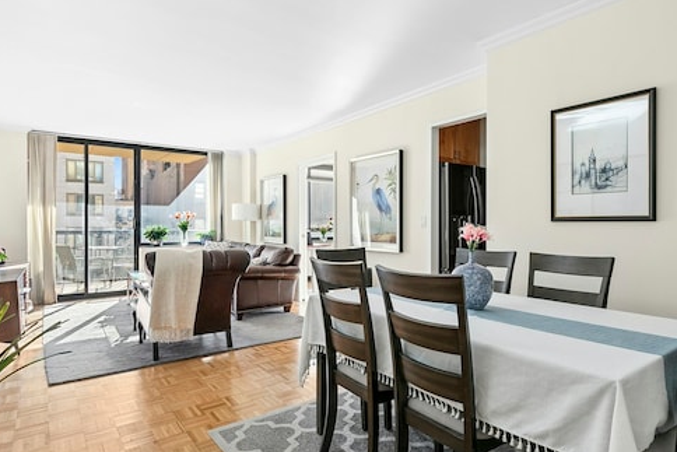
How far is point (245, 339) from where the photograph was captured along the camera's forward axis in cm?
410

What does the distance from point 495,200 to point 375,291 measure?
1.39m

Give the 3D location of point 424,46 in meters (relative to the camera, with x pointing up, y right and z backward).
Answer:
(1.34, 0.65, -3.19)

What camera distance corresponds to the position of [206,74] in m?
3.78

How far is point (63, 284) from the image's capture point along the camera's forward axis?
6.33m

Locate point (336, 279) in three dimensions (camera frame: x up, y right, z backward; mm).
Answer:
(-231, -9, -1837)

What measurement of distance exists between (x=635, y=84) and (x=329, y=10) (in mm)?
1838

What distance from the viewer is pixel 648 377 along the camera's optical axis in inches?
46.5

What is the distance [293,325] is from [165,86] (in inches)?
108

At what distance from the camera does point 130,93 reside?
4.24 metres

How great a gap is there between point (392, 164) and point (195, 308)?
243cm

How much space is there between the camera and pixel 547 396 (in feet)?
4.04

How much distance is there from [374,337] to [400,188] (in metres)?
2.79

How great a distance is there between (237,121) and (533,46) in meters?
3.67

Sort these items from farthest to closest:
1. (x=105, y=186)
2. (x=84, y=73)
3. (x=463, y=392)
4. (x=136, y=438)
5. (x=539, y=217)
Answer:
(x=105, y=186) > (x=84, y=73) > (x=539, y=217) > (x=136, y=438) > (x=463, y=392)

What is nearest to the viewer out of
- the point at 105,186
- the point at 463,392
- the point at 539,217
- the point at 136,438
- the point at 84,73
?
the point at 463,392

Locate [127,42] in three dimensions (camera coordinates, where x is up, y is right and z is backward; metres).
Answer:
(1.32, -1.52, -3.09)

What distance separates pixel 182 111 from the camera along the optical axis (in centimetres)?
496

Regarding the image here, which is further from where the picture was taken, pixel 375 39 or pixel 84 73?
pixel 84 73

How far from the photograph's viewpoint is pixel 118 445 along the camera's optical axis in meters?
2.21

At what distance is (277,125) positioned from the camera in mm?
5690

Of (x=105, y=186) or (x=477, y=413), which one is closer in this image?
(x=477, y=413)

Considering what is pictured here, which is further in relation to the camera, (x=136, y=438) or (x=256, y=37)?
(x=256, y=37)
